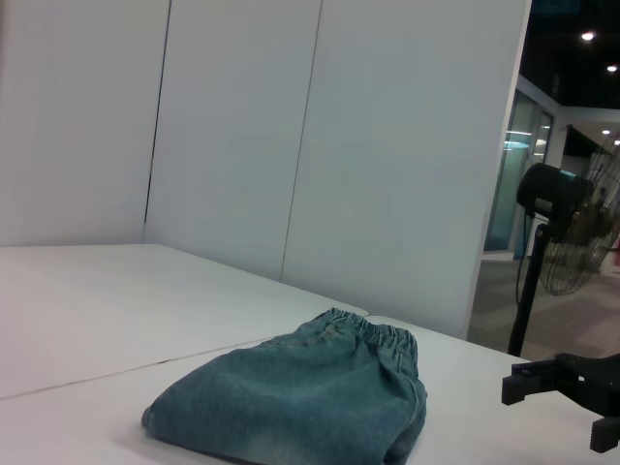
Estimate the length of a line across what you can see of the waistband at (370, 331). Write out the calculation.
True size ≈ 10.6 cm
Edges: (322, 315), (415, 346)
Size in pixels = sqrt((415 - 322)^2 + (346 - 315)^2) = 98 px
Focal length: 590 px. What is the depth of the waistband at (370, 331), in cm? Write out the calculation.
Distance = focal length * true size / size in pixels = 590 * 10.6 / 98 = 63.8 cm
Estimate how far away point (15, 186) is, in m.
1.115
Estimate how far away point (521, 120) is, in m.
5.857
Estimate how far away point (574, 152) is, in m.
6.122
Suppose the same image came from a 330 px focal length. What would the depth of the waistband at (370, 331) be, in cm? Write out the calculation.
Distance = focal length * true size / size in pixels = 330 * 10.6 / 98 = 35.7 cm
